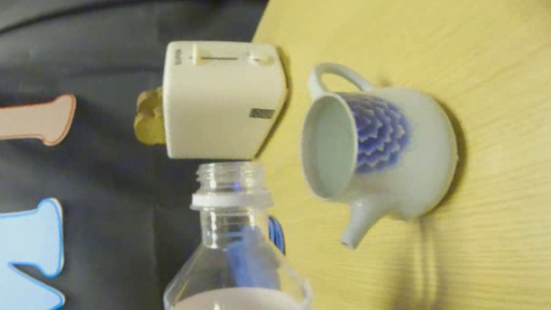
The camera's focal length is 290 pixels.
In this picture, how far from the camera is the spot at [242, 258]?
(a) 10.1 cm
(b) 17.8 cm
(c) 5.7 cm
(d) 3.2 cm

(a) 10.1 cm

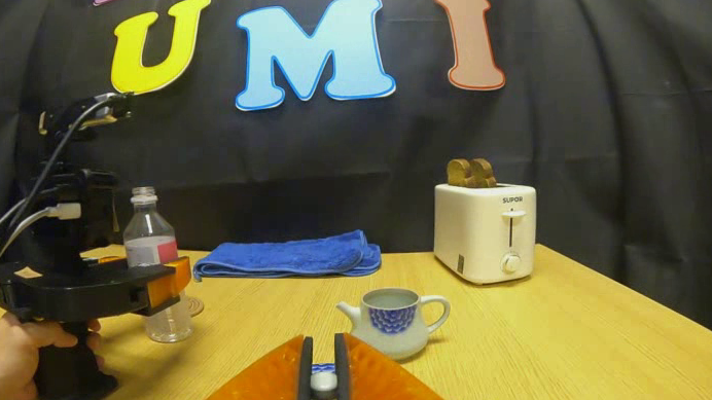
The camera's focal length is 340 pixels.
In this picture, how far from the camera is the spot at [361, 331]?
(a) 57.0 cm
(b) 29.6 cm
(c) 109.6 cm
(d) 210.9 cm

(b) 29.6 cm

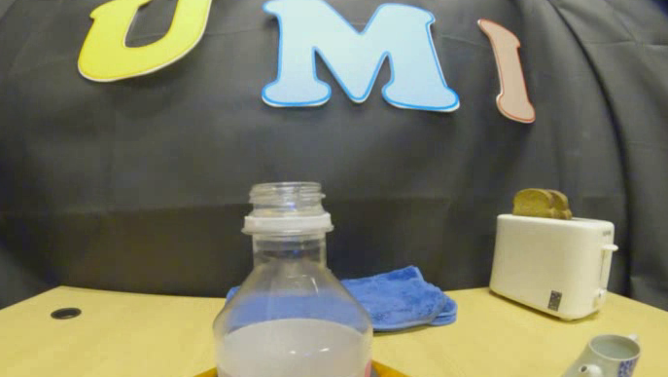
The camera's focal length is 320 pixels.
In this picture, how far from the camera is the spot at [253, 5]?
(a) 56.2 cm
(b) 14.4 cm
(c) 7.3 cm
(d) 28.5 cm

(a) 56.2 cm

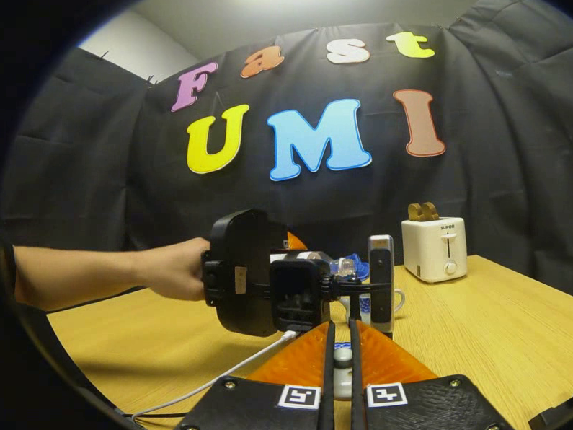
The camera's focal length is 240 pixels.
In this picture, how far from the camera is the spot at [515, 202]?
(a) 83.6 cm
(b) 28.7 cm
(c) 49.0 cm
(d) 16.8 cm

(c) 49.0 cm

